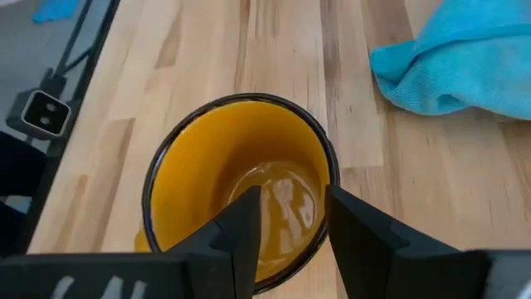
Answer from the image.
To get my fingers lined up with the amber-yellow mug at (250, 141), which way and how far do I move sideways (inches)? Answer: That's 1.0 inches to the left.
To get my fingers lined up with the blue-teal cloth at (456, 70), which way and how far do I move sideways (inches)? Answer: That's 4.8 inches to the right.
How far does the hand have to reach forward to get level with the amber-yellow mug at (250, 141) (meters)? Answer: 0.082 meters from the fingertips.
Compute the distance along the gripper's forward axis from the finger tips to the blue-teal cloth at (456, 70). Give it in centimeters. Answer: That'd be 10.2 centimeters.
